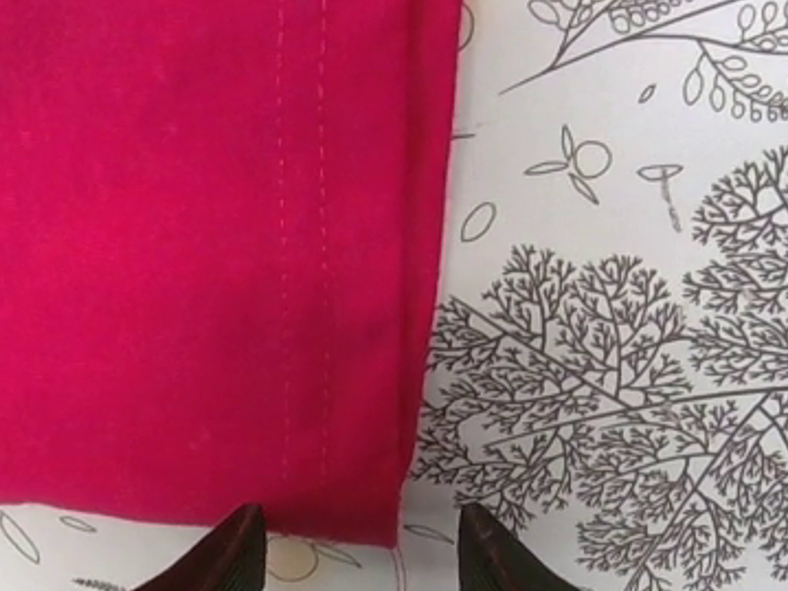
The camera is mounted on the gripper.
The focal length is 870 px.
[request] right of the claw: the fabric at (55, 168)? Write 1 for yes and 0 for no.
[reply] 0
[request] Determine the axial distance between the fingertips and the fabric at (55, 168).
[reply] 3.9 centimetres
